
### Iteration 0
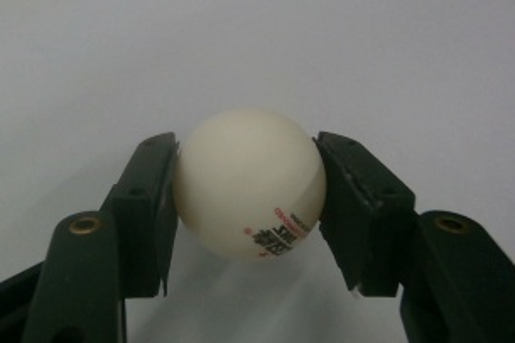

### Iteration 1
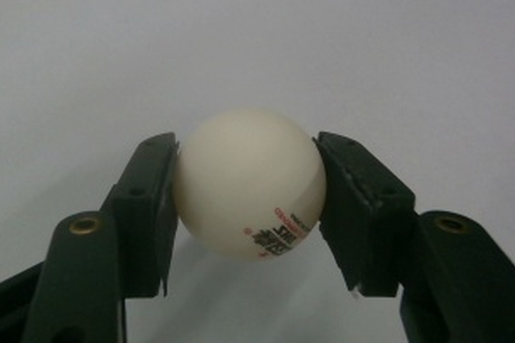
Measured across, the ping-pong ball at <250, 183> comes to 32 millimetres.

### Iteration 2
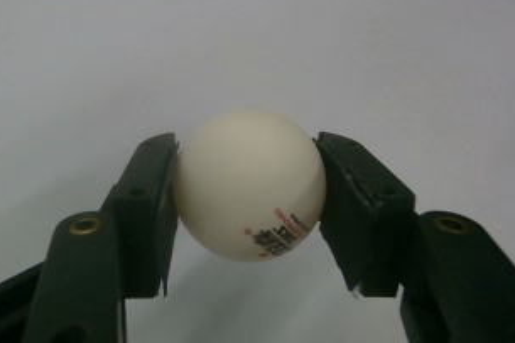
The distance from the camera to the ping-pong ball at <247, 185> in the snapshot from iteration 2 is 69 millimetres.
